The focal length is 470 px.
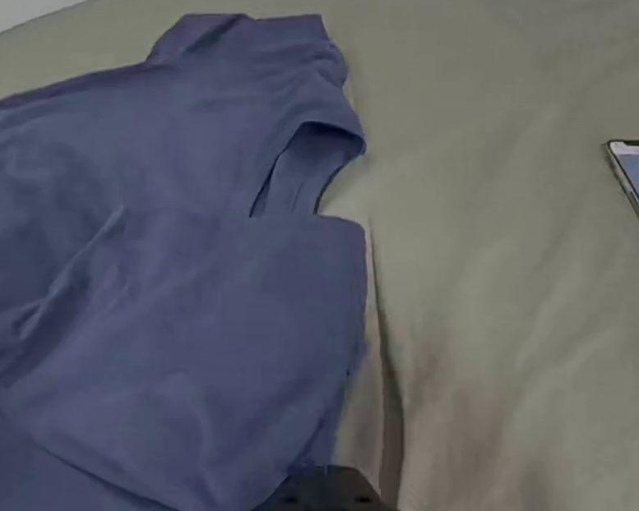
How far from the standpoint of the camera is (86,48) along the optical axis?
2.018 feet

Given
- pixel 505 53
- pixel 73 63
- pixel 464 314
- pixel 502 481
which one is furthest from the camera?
pixel 73 63

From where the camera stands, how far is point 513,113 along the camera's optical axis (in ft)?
1.142

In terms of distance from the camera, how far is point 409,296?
0.245 meters

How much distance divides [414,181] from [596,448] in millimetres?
199

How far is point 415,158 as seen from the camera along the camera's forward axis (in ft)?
1.059

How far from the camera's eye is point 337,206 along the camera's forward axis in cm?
29.8

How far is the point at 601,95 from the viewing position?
1.172ft

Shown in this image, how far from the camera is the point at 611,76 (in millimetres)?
377

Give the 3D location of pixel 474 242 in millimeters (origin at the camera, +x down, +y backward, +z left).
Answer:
(-8, -265, -91)

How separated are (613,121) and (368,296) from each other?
270mm

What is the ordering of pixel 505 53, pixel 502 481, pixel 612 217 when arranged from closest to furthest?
pixel 502 481
pixel 612 217
pixel 505 53

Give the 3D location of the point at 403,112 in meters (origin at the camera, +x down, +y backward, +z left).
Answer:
(-0.117, -0.365, -0.068)

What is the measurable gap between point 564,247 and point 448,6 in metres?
0.419

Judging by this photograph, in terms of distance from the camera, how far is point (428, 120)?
0.354m

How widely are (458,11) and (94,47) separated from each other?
0.516 meters

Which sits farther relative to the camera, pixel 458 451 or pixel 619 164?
pixel 619 164

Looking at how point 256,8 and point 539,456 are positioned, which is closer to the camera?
point 539,456

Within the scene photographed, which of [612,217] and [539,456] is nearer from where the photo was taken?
[539,456]

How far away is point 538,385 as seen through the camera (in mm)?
201

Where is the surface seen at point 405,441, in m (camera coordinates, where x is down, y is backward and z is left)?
(0.082, -0.193, -0.038)

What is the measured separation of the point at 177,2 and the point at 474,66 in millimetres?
569

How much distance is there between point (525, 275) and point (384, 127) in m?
0.167
